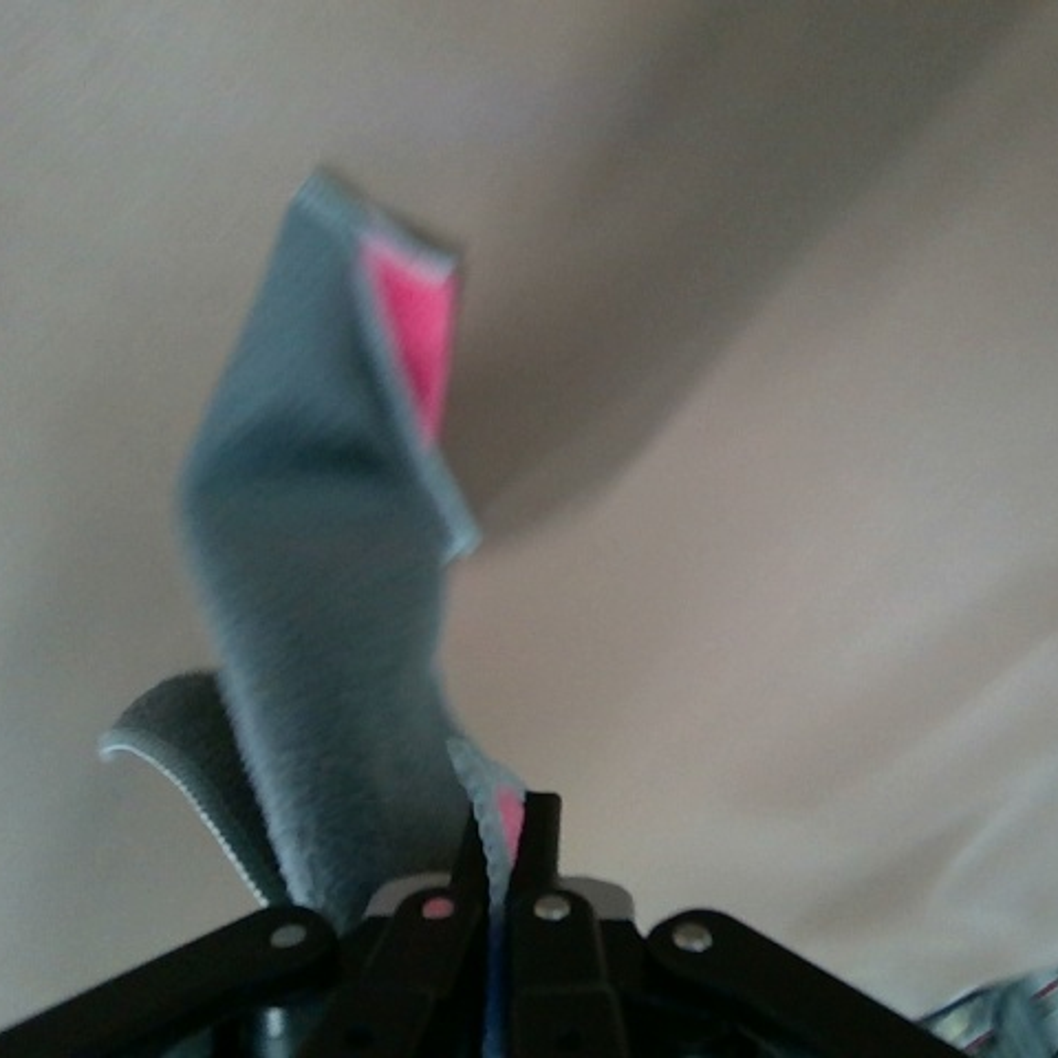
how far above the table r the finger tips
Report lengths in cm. 16.0 cm.
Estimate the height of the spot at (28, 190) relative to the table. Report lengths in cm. 0.0 cm.
